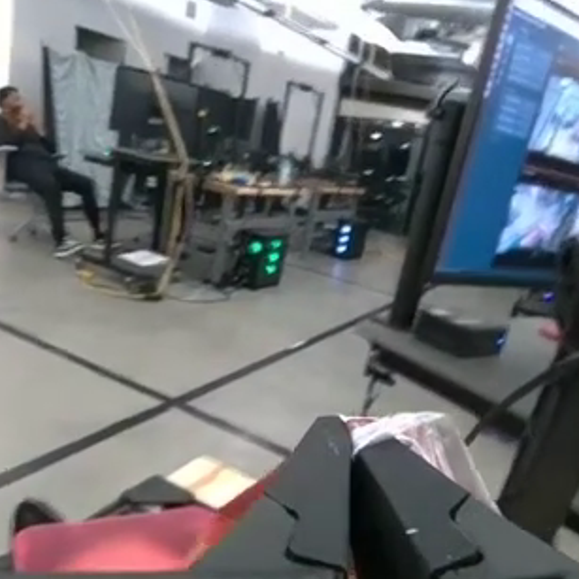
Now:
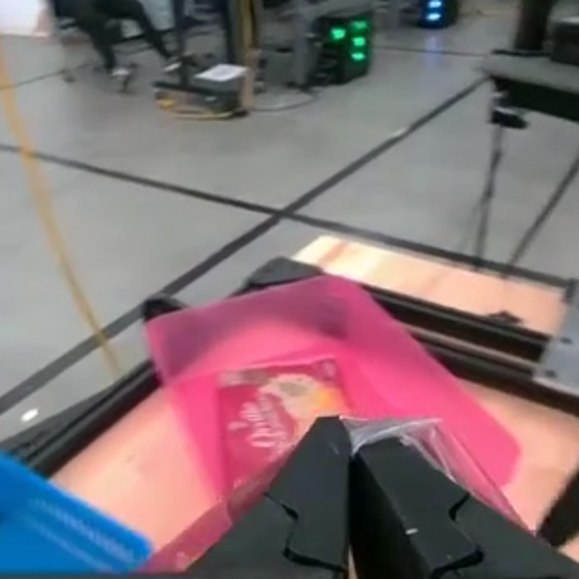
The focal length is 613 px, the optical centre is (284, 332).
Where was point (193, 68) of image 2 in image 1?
[118, 249]
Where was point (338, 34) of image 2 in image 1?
[256, 248]
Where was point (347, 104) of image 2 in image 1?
[255, 309]
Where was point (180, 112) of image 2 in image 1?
[96, 285]
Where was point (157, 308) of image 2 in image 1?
[30, 512]
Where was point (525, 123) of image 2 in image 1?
[393, 381]
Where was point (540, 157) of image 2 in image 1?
[417, 389]
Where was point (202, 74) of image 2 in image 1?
[125, 255]
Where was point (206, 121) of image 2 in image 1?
[120, 299]
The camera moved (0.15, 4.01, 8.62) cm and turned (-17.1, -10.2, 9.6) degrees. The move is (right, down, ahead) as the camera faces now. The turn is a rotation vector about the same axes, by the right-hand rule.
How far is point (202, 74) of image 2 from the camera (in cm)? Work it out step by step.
In image 1: (125, 255)
Lens distortion: small
Without the rotation = (125, 255) rotated by (17.1, 10.2, -9.6) degrees = (203, 83)
Parallax in y = 83 − 74 = 9 px, too small to triangulate
Depth ≈ 423.1 cm
